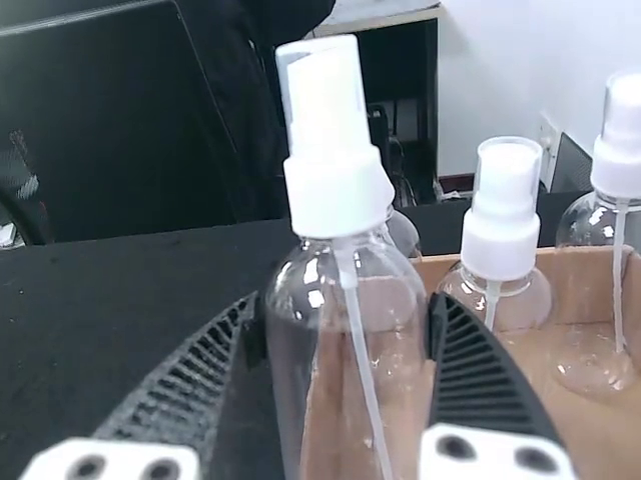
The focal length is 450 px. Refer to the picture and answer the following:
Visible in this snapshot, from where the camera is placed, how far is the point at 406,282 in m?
0.12

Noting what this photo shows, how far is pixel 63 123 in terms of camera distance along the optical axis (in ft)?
1.85

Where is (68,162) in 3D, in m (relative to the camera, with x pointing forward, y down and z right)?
(0.605, -0.098, -0.326)

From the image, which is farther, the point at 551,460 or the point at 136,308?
the point at 136,308

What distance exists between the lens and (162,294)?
316 millimetres

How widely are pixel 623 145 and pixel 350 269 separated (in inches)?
4.81

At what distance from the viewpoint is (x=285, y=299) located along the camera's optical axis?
0.12 meters

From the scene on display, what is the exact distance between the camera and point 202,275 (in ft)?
1.06

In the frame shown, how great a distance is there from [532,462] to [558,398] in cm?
18.4

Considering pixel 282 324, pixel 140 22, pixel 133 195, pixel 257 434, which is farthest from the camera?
pixel 133 195

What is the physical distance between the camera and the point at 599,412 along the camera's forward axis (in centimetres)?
22.0

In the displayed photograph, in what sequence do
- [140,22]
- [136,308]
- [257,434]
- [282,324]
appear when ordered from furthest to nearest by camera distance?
[140,22], [136,308], [257,434], [282,324]

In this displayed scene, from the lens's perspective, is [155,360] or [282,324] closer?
[282,324]

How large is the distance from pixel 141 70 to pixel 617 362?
520mm

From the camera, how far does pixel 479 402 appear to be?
90mm

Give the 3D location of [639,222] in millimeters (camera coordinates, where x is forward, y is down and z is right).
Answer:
(187, -6, 134)

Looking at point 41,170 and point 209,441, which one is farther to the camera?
point 41,170

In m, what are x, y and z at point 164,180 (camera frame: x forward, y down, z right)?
(0.628, -0.077, -0.206)

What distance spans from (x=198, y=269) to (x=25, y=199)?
49.5 centimetres

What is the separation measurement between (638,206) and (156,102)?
1.667ft

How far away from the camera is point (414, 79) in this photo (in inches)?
63.82

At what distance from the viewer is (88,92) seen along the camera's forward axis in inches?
21.07
